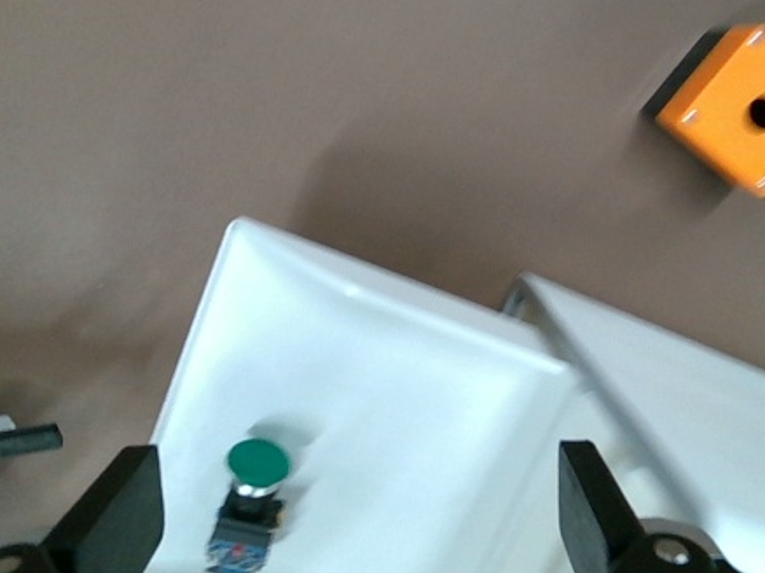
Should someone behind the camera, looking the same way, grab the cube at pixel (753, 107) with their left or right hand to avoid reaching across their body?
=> right
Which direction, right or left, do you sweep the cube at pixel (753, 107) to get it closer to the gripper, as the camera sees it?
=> left
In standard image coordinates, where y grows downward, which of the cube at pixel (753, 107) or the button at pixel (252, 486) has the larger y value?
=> the button
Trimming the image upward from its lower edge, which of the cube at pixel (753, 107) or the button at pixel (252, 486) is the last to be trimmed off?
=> the cube
